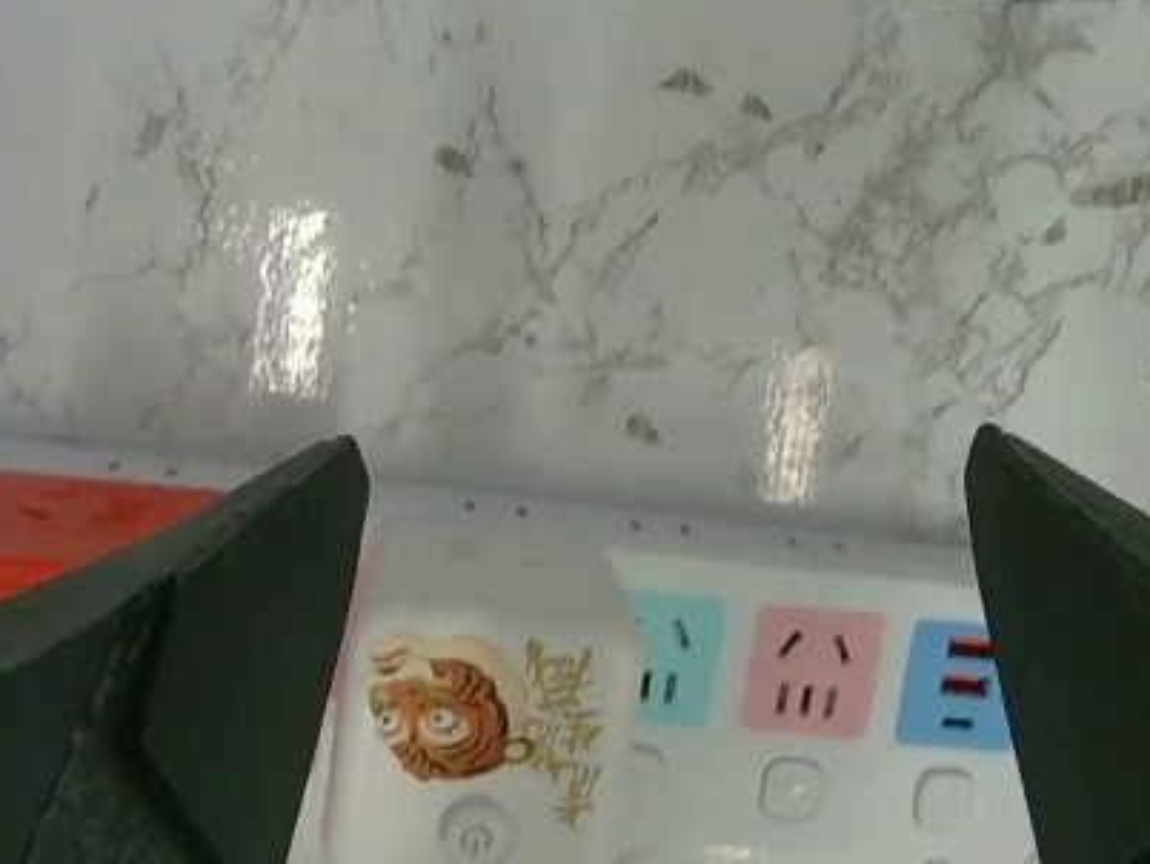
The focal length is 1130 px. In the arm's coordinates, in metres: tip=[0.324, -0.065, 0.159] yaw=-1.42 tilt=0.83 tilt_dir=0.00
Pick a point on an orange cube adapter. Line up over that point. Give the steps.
Orange cube adapter: pixel (12, 530)
Spot straight below the gripper: (577, 354)
Error right in the picture ≈ -0.111 m
Error up in the picture ≈ -0.025 m
Picture right, in the arm's axes = (cos(yaw), sin(yaw)) = (cos(-1.42), sin(-1.42)) = (0.150, -0.989)
Picture up, in the arm's axes = (-sin(yaw), cos(yaw)) = (0.989, 0.150)
Move = error right × picture right + error up × picture up = -0.111 × (0.150, -0.989) + (-0.025) × (0.989, 0.150) = (-0.041, 0.106) m
New position = tip + move = (0.324, -0.065) + (-0.041, 0.106) = (0.283, 0.041) m
Distance to move = √((-0.041)² + 0.106²) = 0.114 m
Already lined up (within 0.02 m)? 0.114 ≥ 0.02, so no
